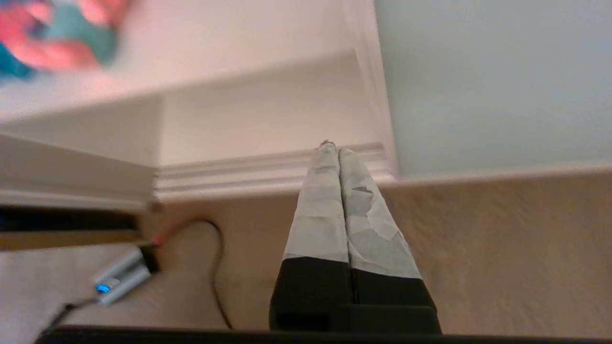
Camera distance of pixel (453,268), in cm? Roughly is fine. 79
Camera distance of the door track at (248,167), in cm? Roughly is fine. 92
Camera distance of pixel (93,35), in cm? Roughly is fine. 44
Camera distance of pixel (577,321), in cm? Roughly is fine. 70
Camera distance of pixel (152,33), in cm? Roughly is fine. 45
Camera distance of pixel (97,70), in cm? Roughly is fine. 47
